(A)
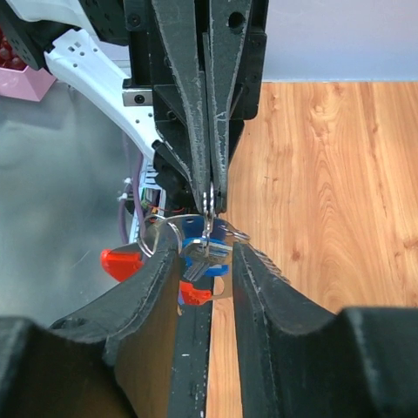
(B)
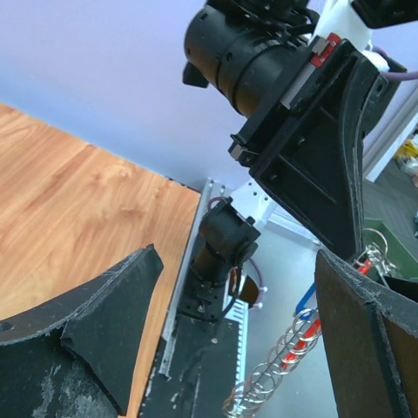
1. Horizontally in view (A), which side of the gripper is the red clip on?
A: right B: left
B
